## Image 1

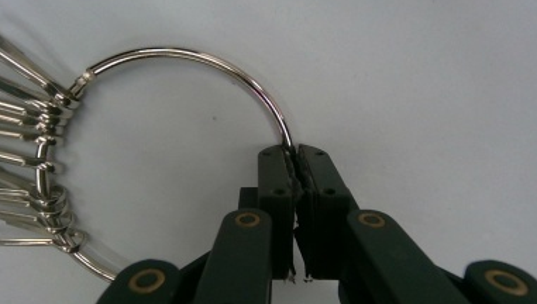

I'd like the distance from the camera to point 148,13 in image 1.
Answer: 9.6 cm.
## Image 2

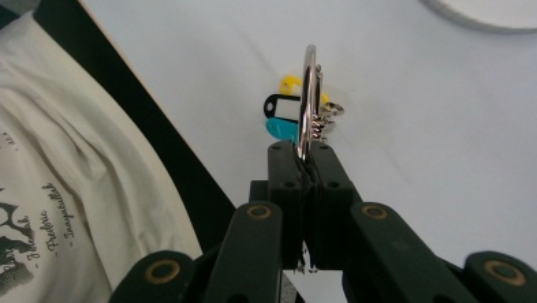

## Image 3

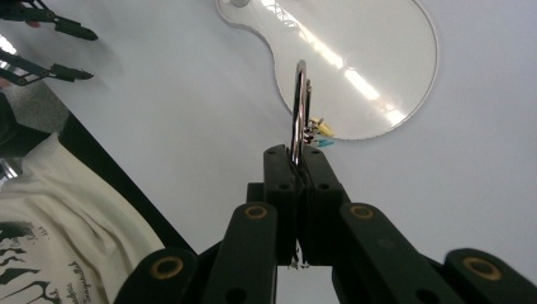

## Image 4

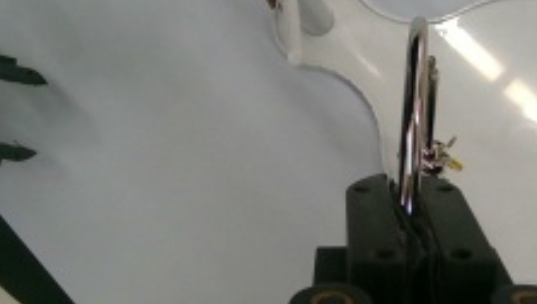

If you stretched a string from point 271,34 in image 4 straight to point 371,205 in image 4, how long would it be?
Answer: 26.6 cm.
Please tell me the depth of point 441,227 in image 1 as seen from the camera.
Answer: 11.5 cm.
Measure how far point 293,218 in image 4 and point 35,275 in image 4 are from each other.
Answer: 26.7 cm.
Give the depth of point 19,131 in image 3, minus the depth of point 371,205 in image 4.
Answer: 41.9 cm.
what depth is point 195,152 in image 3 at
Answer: 34.9 cm.
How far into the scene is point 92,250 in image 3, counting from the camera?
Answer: 42.3 cm.
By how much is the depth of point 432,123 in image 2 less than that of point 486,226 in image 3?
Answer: 7.6 cm.
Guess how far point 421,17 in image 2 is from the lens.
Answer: 20.7 cm.
